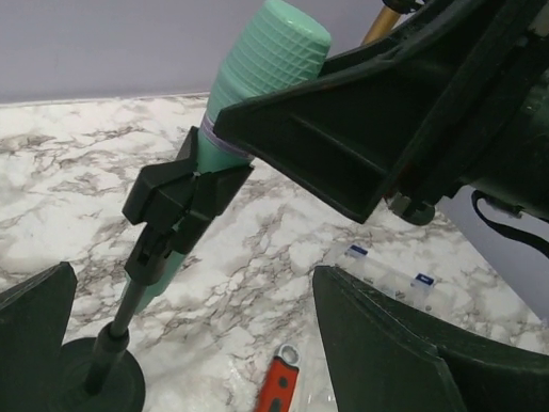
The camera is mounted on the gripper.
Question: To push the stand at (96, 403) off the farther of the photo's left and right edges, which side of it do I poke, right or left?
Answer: left

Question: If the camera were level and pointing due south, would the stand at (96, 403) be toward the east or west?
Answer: east

